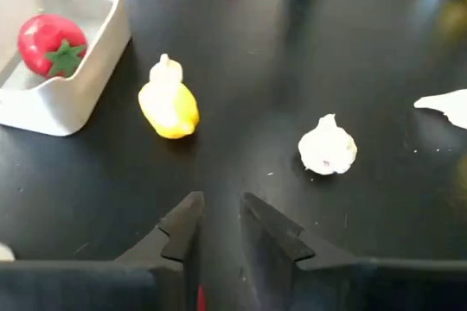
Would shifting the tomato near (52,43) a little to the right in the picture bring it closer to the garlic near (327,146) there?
Yes.
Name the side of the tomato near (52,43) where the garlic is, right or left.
Right.
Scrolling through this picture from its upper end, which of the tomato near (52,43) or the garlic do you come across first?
The tomato.
